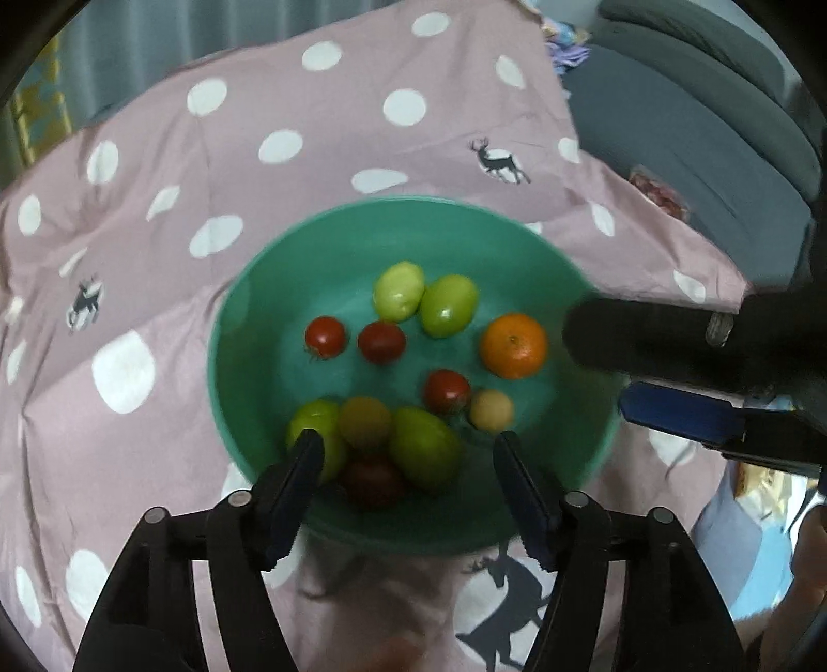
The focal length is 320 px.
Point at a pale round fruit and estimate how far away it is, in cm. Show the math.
Pixel: (491, 410)
Endpoints: (485, 431), (498, 390)
Apparent span = sqrt((498 - 485)^2 + (431 - 390)^2) = 43 px
Actual span ≈ 2.4 cm
Distance = focal length * actual span / apparent span = 320 * 2.4 / 43 = 17.9 cm
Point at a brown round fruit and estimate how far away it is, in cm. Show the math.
Pixel: (365, 422)
Endpoints: (338, 423), (391, 423)
Apparent span = 391 - 338 = 53 px
Actual span ≈ 2.6 cm
Distance = focal length * actual span / apparent span = 320 * 2.6 / 53 = 15.7 cm
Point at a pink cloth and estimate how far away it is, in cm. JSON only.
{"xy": [310, 155], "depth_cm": 36.4}
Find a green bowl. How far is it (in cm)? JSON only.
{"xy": [269, 320], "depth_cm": 17.6}
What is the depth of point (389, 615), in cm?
10.8
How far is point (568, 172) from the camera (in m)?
0.415
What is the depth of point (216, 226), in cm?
28.5
